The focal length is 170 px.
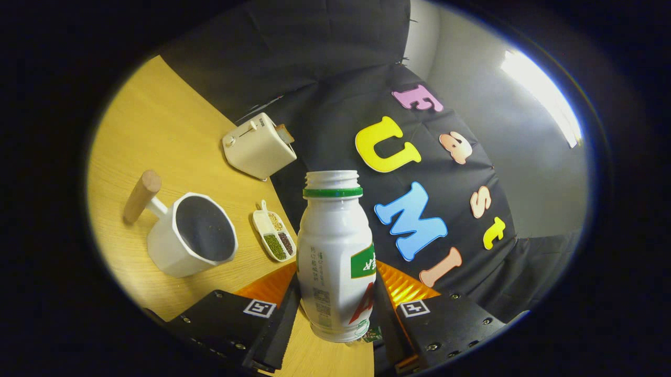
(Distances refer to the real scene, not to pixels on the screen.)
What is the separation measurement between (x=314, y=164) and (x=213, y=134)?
42.3 centimetres

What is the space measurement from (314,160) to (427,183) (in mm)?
491

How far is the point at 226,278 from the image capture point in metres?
0.17

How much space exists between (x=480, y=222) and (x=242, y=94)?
1327 mm

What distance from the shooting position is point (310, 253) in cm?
9.0

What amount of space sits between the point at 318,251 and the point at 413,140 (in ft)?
2.52

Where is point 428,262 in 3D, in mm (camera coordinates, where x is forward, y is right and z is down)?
(617, 387, 331)

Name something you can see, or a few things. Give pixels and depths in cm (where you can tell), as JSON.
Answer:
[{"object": "bottle", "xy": [335, 256], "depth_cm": 8.5}, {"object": "toaster", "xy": [258, 146], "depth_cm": 38.1}, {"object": "desk", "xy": [152, 130]}, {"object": "cup", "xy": [191, 241]}, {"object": "small white dish", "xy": [273, 236], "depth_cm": 36.8}, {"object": "wooden handle", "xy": [141, 196]}]

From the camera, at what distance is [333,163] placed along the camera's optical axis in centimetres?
68.7

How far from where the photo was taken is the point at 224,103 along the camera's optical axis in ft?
1.73

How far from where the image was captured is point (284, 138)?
1.543 ft

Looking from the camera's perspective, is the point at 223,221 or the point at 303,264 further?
the point at 223,221

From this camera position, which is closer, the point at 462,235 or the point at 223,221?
the point at 223,221

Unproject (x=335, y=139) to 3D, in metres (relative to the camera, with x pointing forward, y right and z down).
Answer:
(0.701, -0.013, -0.277)

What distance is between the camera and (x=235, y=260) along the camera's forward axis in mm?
217

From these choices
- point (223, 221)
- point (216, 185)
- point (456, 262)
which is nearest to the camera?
point (223, 221)

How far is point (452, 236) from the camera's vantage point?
62.5 cm

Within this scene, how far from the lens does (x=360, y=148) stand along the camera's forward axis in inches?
27.22
